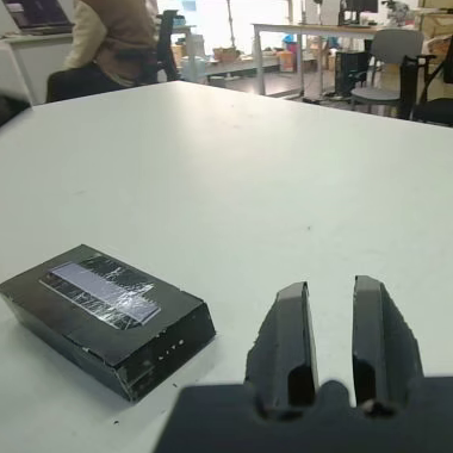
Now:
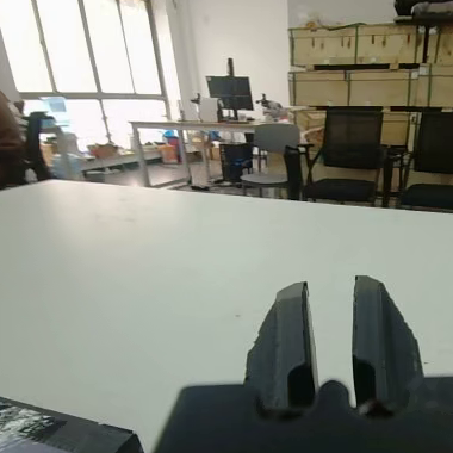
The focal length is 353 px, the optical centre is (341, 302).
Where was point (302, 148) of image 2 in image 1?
[422, 60]
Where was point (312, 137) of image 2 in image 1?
[436, 47]
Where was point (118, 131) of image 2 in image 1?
[242, 35]
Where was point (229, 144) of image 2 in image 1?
[346, 53]
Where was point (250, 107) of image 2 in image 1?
[375, 9]
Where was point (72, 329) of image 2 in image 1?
[174, 218]
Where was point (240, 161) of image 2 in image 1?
[354, 73]
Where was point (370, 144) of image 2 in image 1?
out of view
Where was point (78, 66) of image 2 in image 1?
out of view
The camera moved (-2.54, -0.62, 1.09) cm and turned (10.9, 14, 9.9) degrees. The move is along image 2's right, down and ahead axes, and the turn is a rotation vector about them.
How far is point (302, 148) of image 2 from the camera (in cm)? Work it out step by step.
In image 1: (422, 60)
Lens distortion: small
With the camera's turn undone = (422, 60) rotated by (-10.9, -14, -9.9) degrees = (298, 148)
Disparity in x = 298 - 302 = -4 px, too small to triangulate
Depth by eye ≈ 246.9 cm
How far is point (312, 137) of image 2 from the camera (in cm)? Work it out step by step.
In image 1: (436, 47)
Lens distortion: small
With the camera's turn undone = (436, 47) rotated by (-10.9, -14, -9.9) degrees = (309, 138)
Disparity in x = 309 - 312 = -3 px, too small to triangulate
Depth by eye ≈ 274.1 cm
